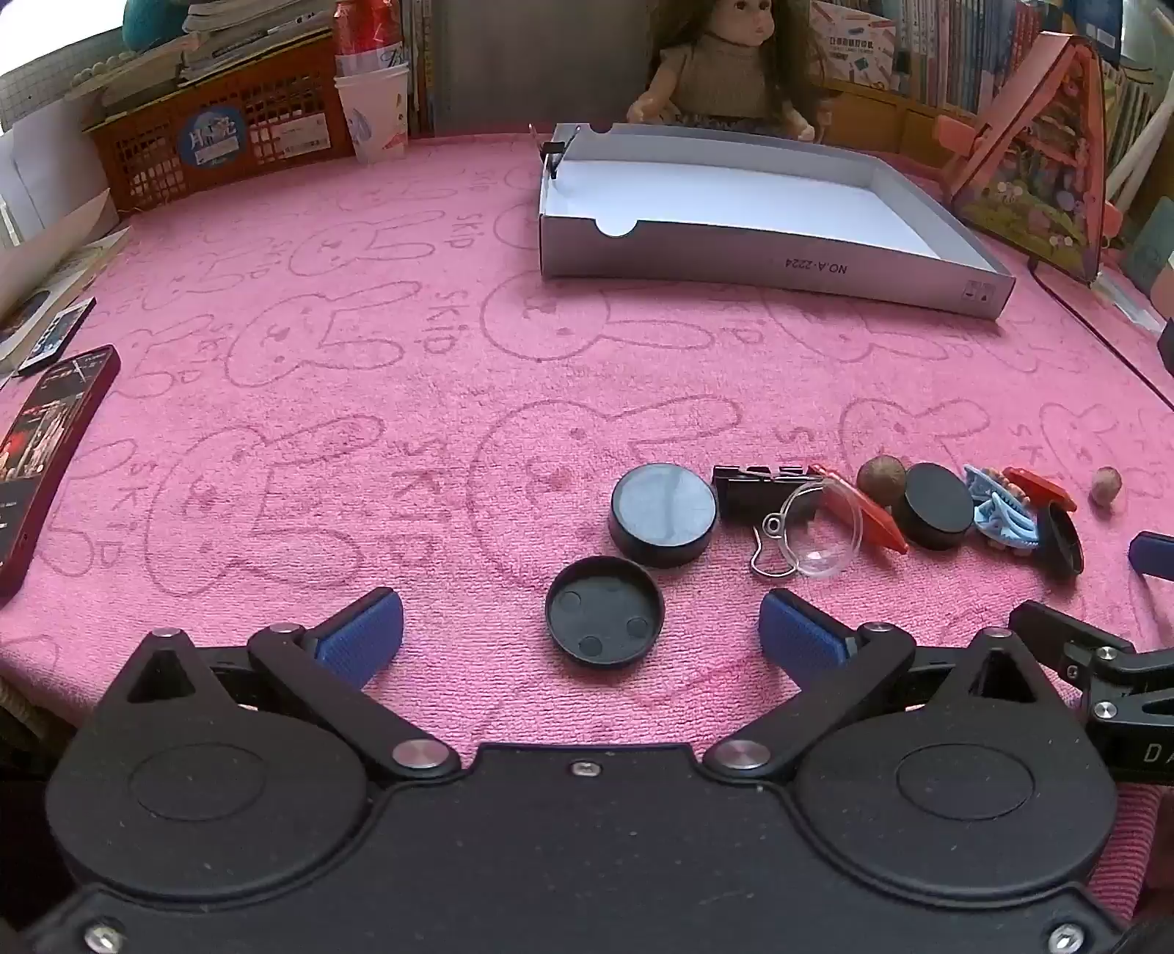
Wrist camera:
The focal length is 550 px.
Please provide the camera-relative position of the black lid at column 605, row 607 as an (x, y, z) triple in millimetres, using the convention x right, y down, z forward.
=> (6, 42, 154)
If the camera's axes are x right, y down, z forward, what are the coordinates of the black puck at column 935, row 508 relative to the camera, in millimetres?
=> (128, 17, 170)
